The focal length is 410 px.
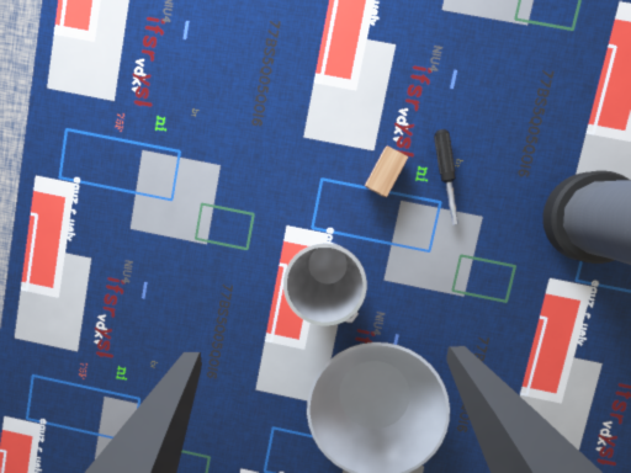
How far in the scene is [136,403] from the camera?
1.505 ft

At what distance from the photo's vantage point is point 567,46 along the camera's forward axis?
40.4cm

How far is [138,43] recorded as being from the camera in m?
0.42

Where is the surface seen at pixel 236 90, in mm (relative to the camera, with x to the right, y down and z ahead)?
(-81, -150, 424)

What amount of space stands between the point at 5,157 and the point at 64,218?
117.9 cm

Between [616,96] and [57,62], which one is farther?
[57,62]

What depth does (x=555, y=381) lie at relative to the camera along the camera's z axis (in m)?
0.43

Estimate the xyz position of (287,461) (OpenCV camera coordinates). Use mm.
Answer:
(-30, 247, 455)

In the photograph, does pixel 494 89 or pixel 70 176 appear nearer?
pixel 494 89

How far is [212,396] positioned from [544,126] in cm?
44.5

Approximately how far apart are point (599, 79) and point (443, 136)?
16.3 cm

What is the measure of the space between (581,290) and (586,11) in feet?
0.90

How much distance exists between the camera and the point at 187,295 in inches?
17.53

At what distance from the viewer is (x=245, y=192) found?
0.43 meters

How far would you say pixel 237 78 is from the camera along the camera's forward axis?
0.42 m

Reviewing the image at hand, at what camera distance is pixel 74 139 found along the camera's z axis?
437mm
